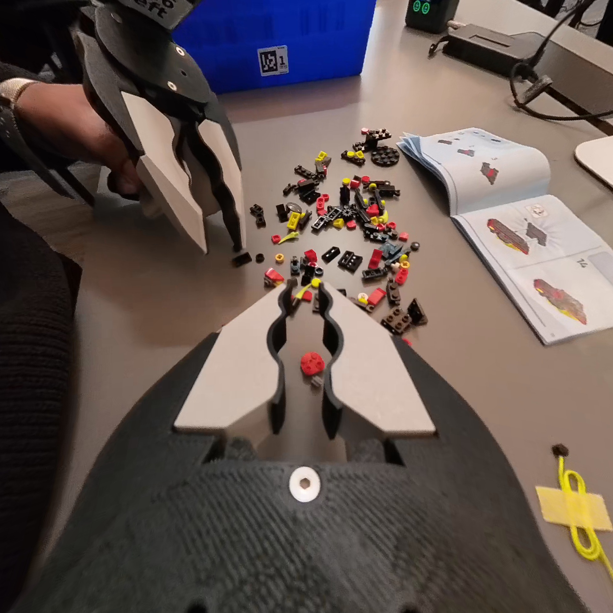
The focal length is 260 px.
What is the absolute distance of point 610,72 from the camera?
361mm

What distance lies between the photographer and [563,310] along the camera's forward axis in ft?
0.643

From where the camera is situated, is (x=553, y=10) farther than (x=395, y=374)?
Yes

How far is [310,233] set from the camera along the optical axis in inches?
9.72

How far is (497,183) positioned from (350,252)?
160 mm

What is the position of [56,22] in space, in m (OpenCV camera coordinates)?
(-0.626, -0.711, 0.645)

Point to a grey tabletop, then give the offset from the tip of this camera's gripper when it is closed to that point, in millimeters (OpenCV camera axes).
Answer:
(139,298), offset (-143, 8, 67)

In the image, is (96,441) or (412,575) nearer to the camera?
(412,575)

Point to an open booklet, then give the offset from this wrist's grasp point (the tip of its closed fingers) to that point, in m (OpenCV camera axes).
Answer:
(530, 252), offset (0.194, -0.032, 0.070)

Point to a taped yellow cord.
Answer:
(577,510)

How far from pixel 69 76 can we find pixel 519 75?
1061mm

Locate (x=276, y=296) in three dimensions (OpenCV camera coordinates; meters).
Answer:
(-0.014, -0.004, 0.115)

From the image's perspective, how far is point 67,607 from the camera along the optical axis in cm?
3.7

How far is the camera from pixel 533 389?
17.3cm

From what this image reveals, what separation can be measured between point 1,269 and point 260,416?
23.9 centimetres

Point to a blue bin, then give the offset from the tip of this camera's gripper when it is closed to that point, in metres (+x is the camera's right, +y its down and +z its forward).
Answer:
[275,39], offset (-0.040, -0.333, 0.182)

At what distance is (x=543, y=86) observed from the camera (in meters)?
0.311

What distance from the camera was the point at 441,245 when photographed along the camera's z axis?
0.234 metres

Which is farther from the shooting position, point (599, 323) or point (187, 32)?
point (187, 32)

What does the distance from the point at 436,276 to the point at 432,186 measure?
0.115 metres

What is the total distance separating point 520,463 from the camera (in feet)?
0.504
